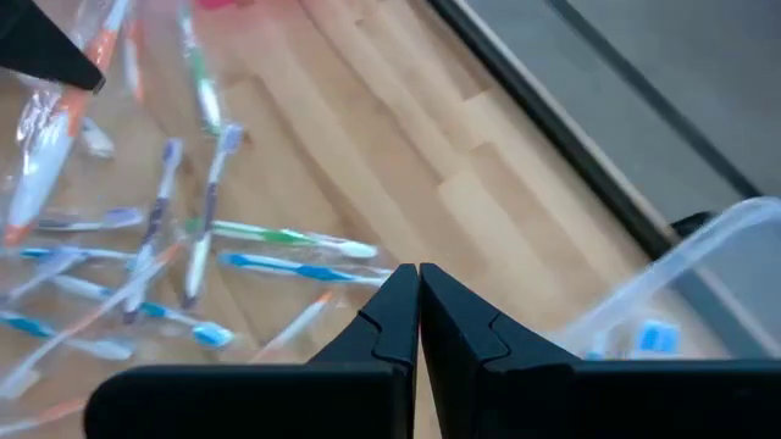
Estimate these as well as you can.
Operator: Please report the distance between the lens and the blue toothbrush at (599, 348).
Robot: 356 millimeters
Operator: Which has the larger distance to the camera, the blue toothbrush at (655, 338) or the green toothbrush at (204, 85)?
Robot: The green toothbrush
